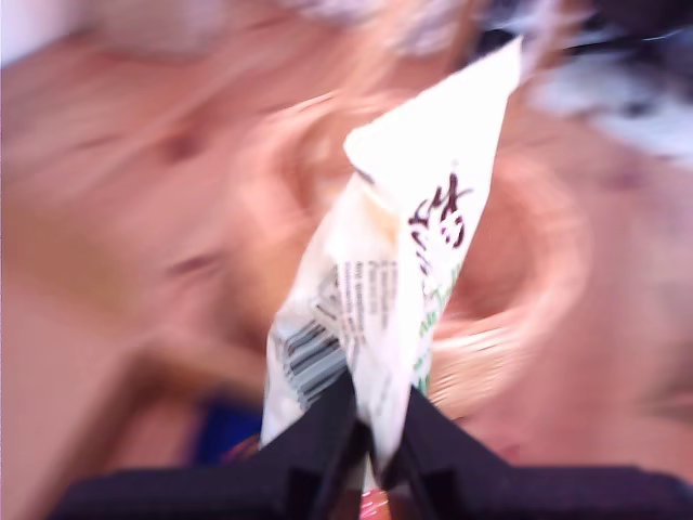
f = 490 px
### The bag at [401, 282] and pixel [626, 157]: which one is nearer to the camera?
bag at [401, 282]

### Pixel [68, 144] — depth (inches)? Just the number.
18

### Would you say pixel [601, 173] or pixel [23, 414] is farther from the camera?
pixel [601, 173]

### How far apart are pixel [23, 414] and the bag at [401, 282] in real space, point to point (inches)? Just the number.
9

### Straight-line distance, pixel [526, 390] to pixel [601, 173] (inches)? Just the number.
12

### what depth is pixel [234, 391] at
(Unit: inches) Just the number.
11

